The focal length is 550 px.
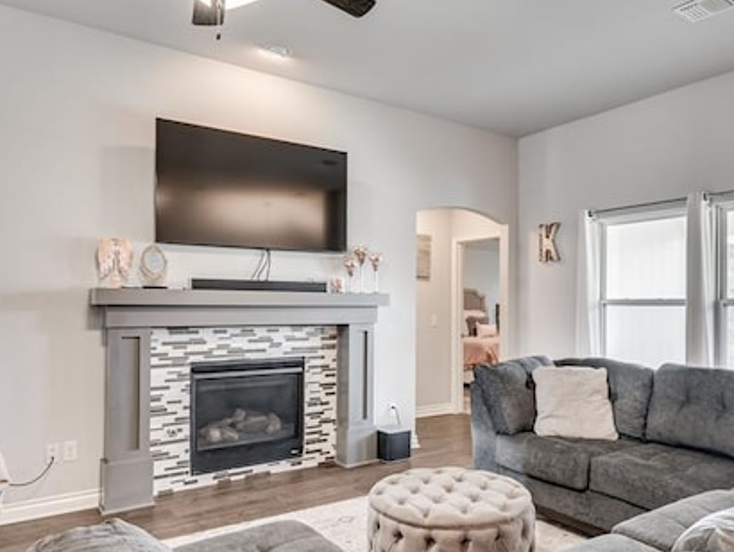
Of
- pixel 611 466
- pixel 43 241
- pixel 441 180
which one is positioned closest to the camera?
pixel 611 466

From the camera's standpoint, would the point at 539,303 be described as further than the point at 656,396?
Yes

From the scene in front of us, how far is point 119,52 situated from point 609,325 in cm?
449

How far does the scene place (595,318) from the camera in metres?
4.96

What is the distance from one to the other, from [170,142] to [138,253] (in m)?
0.77

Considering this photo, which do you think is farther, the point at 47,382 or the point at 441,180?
the point at 441,180

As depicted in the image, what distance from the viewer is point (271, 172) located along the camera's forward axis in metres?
4.13

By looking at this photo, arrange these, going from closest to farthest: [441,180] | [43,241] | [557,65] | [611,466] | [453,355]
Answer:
[611,466], [43,241], [557,65], [441,180], [453,355]

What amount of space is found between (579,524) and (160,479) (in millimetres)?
2668

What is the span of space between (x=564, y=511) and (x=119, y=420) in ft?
8.97

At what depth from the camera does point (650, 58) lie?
152 inches

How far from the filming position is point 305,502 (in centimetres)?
354

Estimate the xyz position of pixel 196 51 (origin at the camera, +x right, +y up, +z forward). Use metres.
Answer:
(-1.18, 1.55, 3.91)

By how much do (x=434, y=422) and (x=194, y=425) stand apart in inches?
116

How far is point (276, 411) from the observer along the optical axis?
13.9 ft

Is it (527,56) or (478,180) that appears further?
(478,180)

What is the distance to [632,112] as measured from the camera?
15.6 ft

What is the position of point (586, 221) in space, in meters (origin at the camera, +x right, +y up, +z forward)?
(2.01, 0.49, 5.01)

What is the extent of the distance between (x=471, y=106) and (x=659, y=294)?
7.52ft

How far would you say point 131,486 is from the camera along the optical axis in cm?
343

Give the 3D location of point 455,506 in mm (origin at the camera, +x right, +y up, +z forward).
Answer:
(353, -915, 2143)

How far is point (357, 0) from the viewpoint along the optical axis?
7.50 ft

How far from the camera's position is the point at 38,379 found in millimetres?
3326
